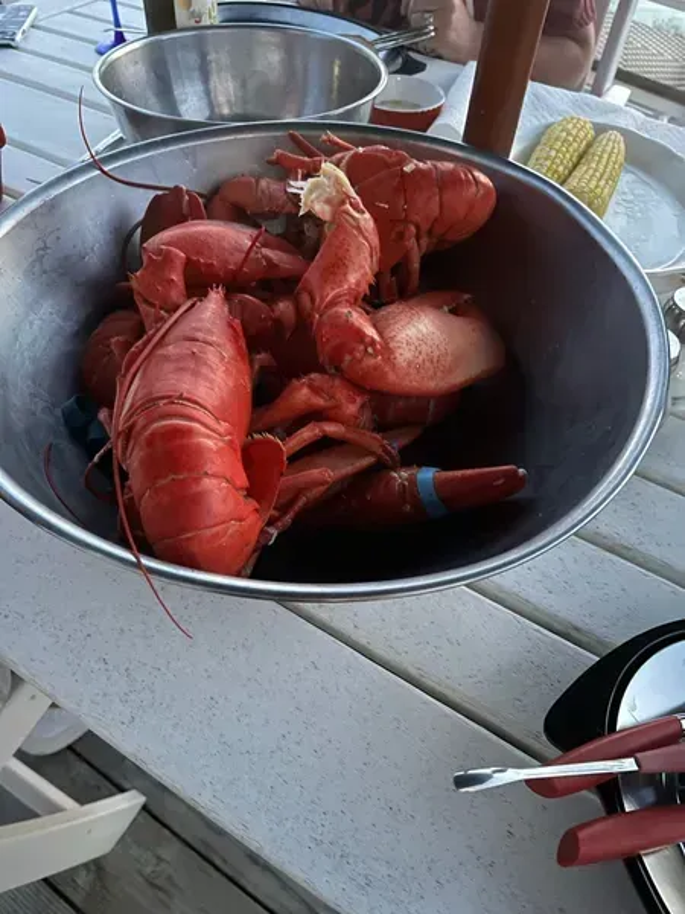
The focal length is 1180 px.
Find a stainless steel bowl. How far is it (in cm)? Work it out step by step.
Pixel: (236, 78)
Endpoints: (96, 84), (385, 72)
Span in pixels = sqrt((385 - 96)^2 + (84 - 72)^2) = 289 px
True span: about 31.0 cm
Depth = focal length * true span / span in pixels = 1180 * 31.0 / 289 = 126.6 cm
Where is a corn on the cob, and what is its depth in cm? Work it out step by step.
Pixel: (598, 172)
Endpoints: (585, 204), (615, 131)
Span in pixels = sqrt((615 - 585)^2 + (204 - 131)^2) = 79 px
True span: about 8.4 cm
Depth = focal length * true span / span in pixels = 1180 * 8.4 / 79 = 125.5 cm
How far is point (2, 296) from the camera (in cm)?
95.9
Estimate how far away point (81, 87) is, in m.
1.516
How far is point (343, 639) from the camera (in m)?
0.920
